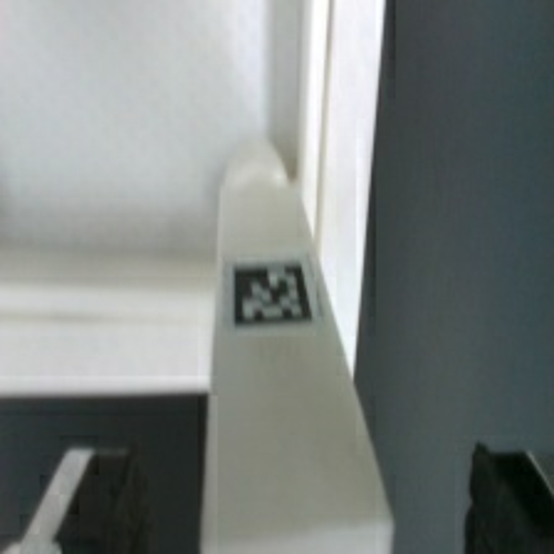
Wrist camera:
Point (208, 77) sits 18.3 centimeters from the camera.
From the viewpoint of this photo, point (117, 283) is 17.4 centimeters away.
The camera's distance to point (132, 394) comes out to 21.6 centimeters.
From point (223, 335) to point (194, 23) it is 11.5 centimeters.
Point (186, 107) appears at a camera distance of 18.5 centimeters.
From where the picture was taken, point (194, 23) is about 17.7 centimeters away.
